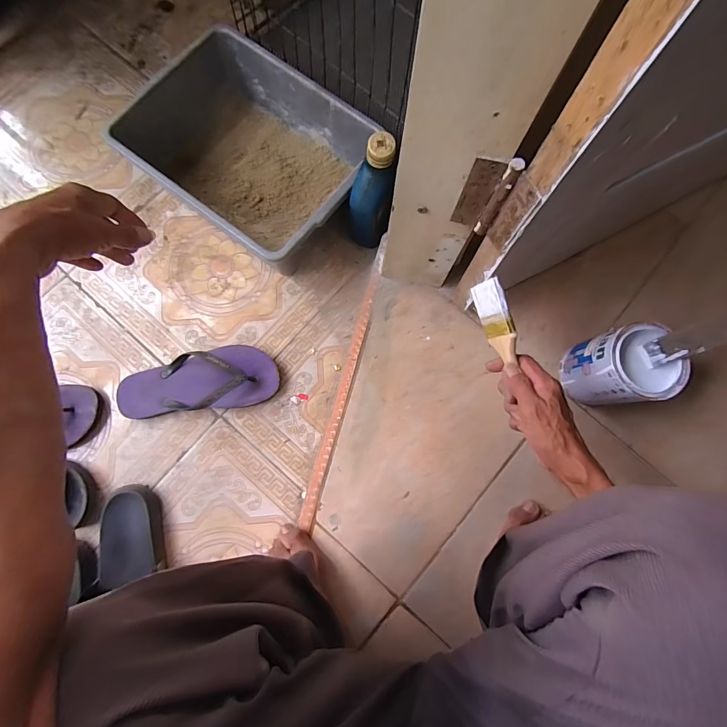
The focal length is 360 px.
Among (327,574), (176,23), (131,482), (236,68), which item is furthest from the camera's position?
(176,23)

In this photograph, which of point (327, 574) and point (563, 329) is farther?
point (563, 329)

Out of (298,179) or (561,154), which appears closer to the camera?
(561,154)

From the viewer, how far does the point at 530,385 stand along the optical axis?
1.308ft

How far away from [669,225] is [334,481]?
0.749m

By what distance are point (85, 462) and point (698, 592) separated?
76.8 centimetres

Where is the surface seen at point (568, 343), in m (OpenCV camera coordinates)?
(0.341, -0.033, 0.605)

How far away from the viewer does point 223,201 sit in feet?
2.301

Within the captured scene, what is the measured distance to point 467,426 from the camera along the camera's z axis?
0.564 m

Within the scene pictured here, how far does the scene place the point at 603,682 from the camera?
182 millimetres

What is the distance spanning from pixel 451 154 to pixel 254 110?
0.613 meters

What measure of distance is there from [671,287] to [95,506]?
1043 mm

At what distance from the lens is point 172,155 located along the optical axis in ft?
2.322

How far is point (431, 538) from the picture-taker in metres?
0.533

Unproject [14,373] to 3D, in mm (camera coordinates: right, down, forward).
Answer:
(-168, 5, 175)

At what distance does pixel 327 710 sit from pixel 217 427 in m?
0.460

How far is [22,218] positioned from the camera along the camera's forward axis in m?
0.247

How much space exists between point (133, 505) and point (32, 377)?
1.576ft

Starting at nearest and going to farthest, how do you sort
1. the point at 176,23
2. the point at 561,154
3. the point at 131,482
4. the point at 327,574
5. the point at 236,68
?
1. the point at 561,154
2. the point at 327,574
3. the point at 131,482
4. the point at 236,68
5. the point at 176,23

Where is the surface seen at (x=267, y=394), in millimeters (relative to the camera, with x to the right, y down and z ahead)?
(-164, 54, 624)

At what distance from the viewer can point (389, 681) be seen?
34.8 cm

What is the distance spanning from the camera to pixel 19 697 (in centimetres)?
12.0

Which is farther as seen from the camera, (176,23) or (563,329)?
(176,23)
